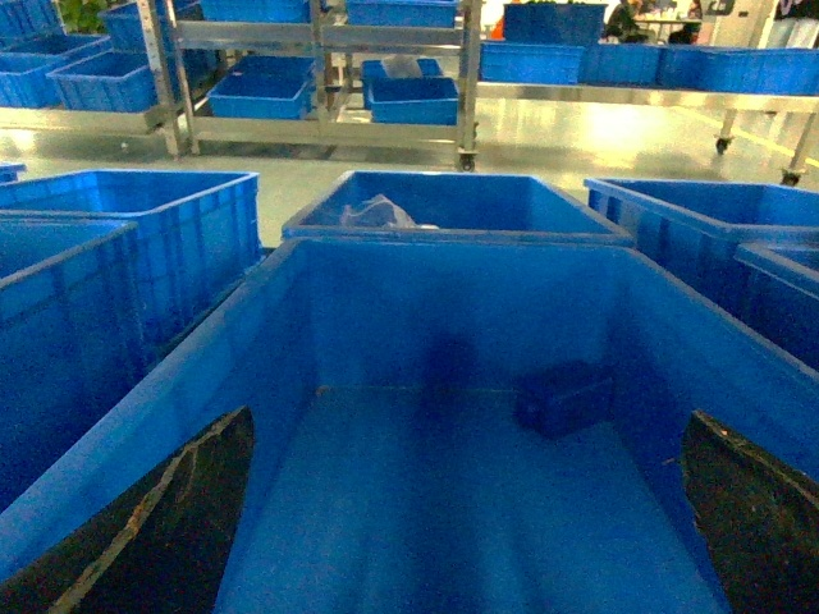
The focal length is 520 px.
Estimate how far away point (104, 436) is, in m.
0.19
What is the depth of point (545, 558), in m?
0.35
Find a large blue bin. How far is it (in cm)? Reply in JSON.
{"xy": [521, 210], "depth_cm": 93.0}
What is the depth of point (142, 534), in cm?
6.8
